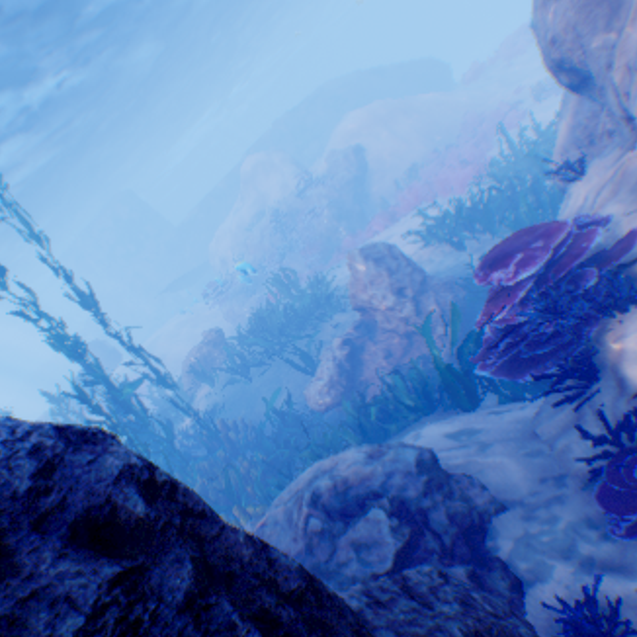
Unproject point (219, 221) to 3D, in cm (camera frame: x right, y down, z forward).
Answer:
(-686, -646, 4168)

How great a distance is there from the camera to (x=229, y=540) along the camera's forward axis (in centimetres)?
234

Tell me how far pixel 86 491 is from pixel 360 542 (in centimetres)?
352

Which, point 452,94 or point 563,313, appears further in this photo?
point 452,94

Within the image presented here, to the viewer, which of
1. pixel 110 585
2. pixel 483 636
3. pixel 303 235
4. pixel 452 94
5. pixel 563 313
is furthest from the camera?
pixel 452 94

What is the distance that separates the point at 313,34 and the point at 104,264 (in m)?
37.6

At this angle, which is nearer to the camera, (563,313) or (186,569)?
(186,569)

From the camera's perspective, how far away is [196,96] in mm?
47505

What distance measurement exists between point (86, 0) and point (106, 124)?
14547 mm

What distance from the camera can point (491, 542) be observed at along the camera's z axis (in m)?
5.16

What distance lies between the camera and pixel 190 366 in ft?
59.2

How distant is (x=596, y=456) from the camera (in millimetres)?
5410

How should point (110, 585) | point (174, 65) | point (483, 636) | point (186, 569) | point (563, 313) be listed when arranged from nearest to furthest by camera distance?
point (110, 585) → point (186, 569) → point (483, 636) → point (563, 313) → point (174, 65)

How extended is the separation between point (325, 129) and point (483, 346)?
34.4 metres

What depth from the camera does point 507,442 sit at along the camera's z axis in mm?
6508

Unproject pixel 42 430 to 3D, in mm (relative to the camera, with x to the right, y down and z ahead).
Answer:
(-1079, 437, 2287)

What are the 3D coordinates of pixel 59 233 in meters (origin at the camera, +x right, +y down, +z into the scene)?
(-21.85, -7.10, 50.07)

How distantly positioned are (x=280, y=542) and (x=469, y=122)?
24.0 meters

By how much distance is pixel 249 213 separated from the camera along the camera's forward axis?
33915 mm

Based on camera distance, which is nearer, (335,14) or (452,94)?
(452,94)

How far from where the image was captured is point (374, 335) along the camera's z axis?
13425 mm

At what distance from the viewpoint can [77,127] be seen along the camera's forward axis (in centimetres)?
3060

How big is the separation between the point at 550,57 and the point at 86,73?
21.8 m
